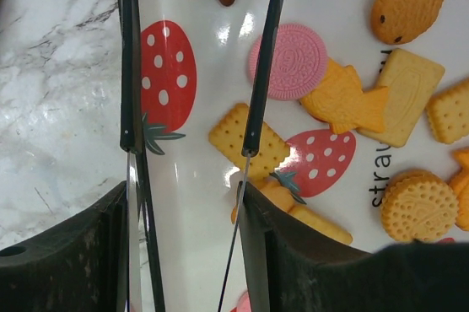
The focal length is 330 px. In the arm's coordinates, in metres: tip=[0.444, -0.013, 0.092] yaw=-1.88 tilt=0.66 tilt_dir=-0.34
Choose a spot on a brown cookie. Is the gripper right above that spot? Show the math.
Brown cookie: pixel (407, 3)
Spot straight below the gripper: (190, 153)
Offset right in the picture ~ 0.125 m
Offset up in the picture ~ 0.088 m
Picture right, in the arm's axes = (cos(yaw), sin(yaw)) = (cos(-1.88), sin(-1.88)) = (-0.304, -0.953)
Picture up, in the arm's axes = (-sin(yaw), cos(yaw)) = (0.953, -0.304)
Move = offset right * picture right + offset up * picture up = 0.125 * (-0.304, -0.953) + 0.088 * (0.953, -0.304) = (0.046, -0.146) m
Goal = tip + move = (0.444, -0.013) + (0.046, -0.146) = (0.490, -0.159) m
Distance to move = sqrt(0.046**2 + (-0.146)**2) = 0.153 m
Lined up (within 0.02 m)? 0.153 >= 0.02, so no
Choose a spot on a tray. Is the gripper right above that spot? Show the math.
Tray: pixel (205, 38)
Spot straight below the gripper: (190, 153)
Offset right in the picture ~ 0.011 m
Offset up in the picture ~ 0.072 m
Picture right, in the arm's axes = (cos(yaw), sin(yaw)) = (cos(-1.88), sin(-1.88)) = (-0.304, -0.953)
Picture up, in the arm's axes = (-sin(yaw), cos(yaw)) = (0.953, -0.304)
Move = offset right * picture right + offset up * picture up = 0.011 * (-0.304, -0.953) + 0.072 * (0.953, -0.304) = (0.065, -0.032) m
Goal = tip + move = (0.444, -0.013) + (0.065, -0.032) = (0.509, -0.045) m
Distance to move = sqrt(0.065**2 + (-0.032)**2) = 0.072 m
Lined up (within 0.02 m)? 0.072 >= 0.02, so no
